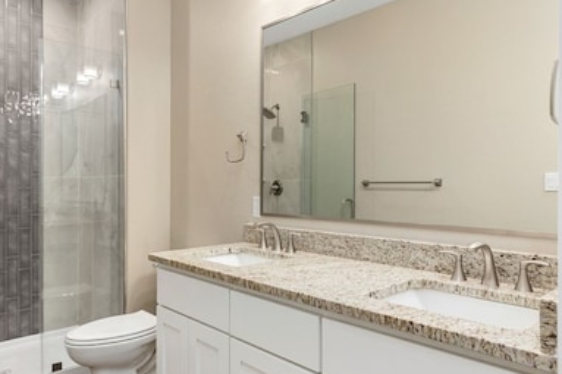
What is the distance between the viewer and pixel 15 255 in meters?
3.20

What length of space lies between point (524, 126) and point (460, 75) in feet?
0.95

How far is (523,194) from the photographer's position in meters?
1.32

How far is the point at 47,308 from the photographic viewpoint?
291 cm

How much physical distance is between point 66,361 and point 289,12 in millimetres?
2405

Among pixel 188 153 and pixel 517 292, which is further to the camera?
pixel 188 153

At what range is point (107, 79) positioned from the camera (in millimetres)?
2903

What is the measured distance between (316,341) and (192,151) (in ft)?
5.82

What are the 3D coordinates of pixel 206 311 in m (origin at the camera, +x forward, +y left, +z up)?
(1.64, 0.27, -0.45)

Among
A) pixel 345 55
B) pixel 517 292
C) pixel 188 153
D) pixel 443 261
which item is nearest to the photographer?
pixel 517 292

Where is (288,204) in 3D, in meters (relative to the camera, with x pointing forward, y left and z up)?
(2.13, -0.04, -0.09)

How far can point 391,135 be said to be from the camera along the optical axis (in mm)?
1697

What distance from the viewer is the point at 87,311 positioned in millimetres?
3022

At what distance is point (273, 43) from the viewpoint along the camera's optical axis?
2191 mm

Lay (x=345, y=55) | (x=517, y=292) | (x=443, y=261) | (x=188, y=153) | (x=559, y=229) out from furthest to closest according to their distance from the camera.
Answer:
(x=188, y=153), (x=345, y=55), (x=443, y=261), (x=517, y=292), (x=559, y=229)

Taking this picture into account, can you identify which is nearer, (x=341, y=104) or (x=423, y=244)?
(x=423, y=244)

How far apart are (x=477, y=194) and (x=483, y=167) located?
89 mm

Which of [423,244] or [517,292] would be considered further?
[423,244]

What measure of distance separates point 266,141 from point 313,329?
47.2 inches

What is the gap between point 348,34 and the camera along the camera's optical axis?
1.86 m

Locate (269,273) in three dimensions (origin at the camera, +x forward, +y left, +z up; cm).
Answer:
(150, 3, -29)

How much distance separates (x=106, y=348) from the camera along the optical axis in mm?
2146

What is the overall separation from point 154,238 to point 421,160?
1898 millimetres
